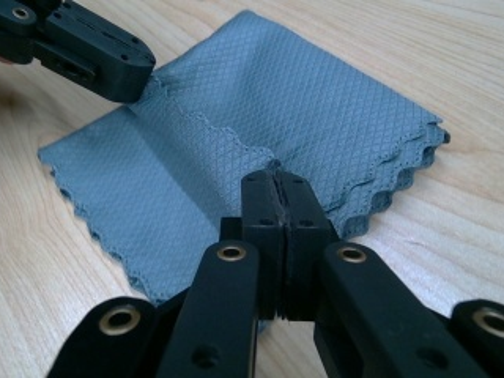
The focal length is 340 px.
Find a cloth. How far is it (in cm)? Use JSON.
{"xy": [257, 104], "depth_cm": 14.8}
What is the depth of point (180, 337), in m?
0.05
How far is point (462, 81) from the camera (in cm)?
15.7
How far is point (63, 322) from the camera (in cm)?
12.0
